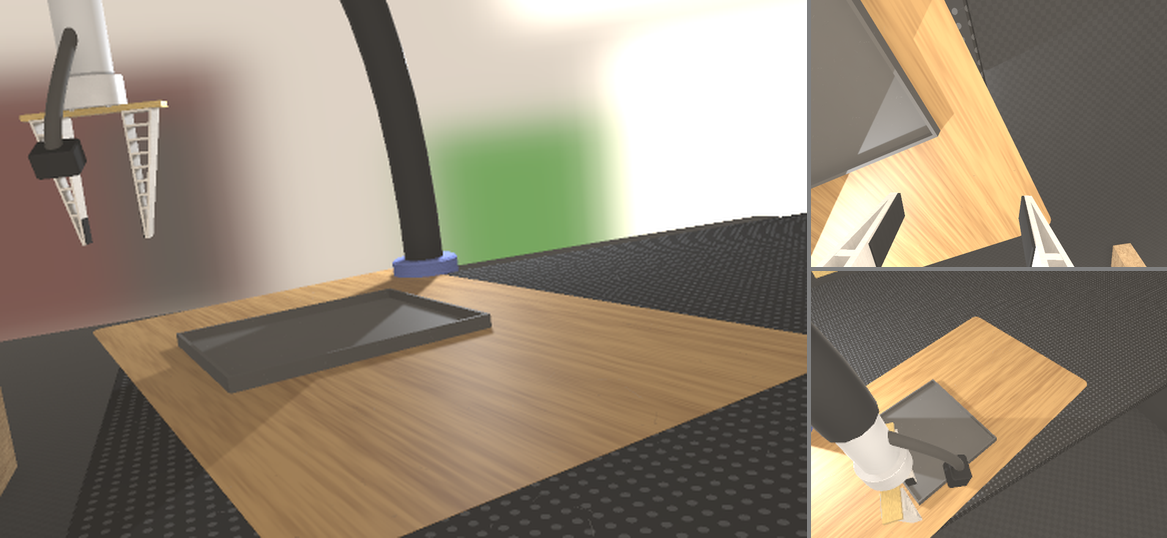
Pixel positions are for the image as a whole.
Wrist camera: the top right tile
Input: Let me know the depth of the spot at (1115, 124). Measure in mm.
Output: 1021 millimeters.
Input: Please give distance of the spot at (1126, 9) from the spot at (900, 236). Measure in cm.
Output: Close to 105.2 centimeters.
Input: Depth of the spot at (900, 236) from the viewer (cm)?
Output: Roughly 27.8 centimeters.
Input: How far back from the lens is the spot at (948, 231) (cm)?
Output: About 27.5 centimeters from the camera.
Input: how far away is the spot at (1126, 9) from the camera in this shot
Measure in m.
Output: Around 0.792 meters.
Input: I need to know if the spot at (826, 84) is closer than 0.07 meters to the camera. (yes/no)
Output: no
